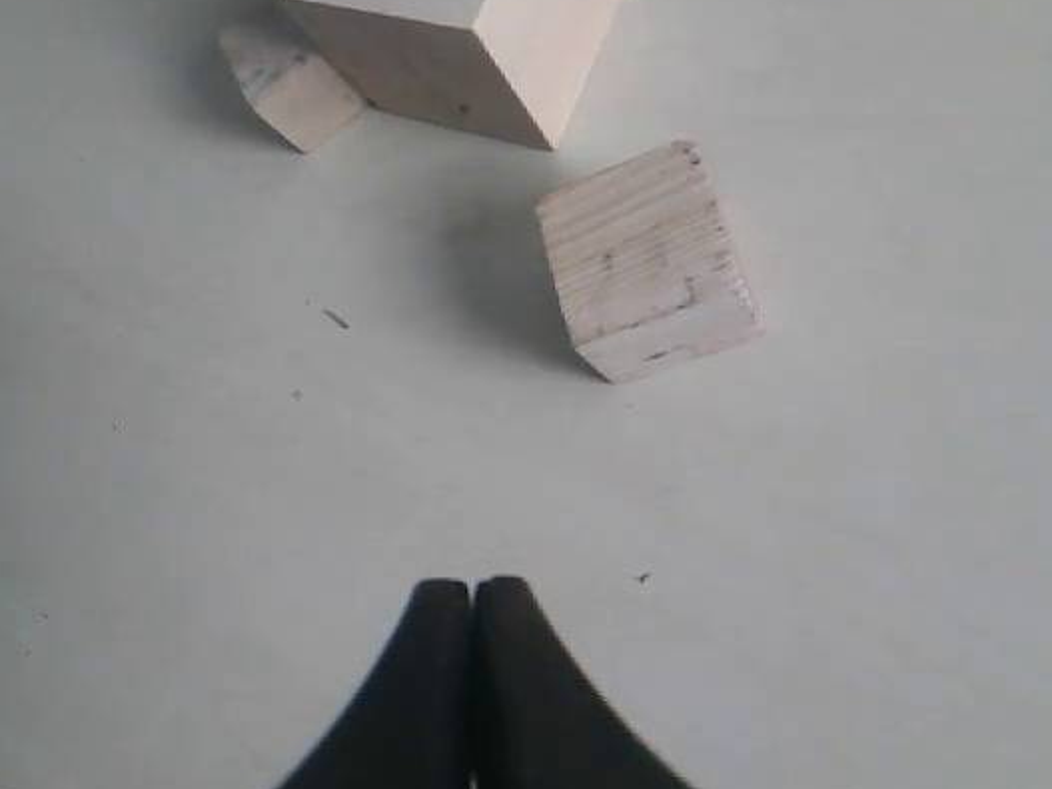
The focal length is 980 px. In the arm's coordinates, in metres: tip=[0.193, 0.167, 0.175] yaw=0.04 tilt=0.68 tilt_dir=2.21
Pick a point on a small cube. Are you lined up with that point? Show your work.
Small cube: at (651, 288)
Spot straight below the gripper: (722, 608)
Error right in the image ≈ -0.009 m
Error up in the image ≈ 0.089 m
Image right, in the arm's axes = (cos(yaw), sin(yaw)) = (cos(0.04), sin(0.04)) = (0.999, 0.040)
Image up, in the arm's axes = (-sin(yaw), cos(yaw)) = (-0.040, 0.999)
Move = error right × image right + error up × image up = -0.009 × (0.999, 0.040) + 0.089 × (-0.040, 0.999) = (-0.013, 0.089) m
Goal = tip + move = (0.193, 0.167) + (-0.013, 0.089) = (0.180, 0.256) m
Distance to move = √((-0.013)² + 0.089²) = 0.090 m
Lined up (within 0.02 m)? 0.090 ≥ 0.02, so no
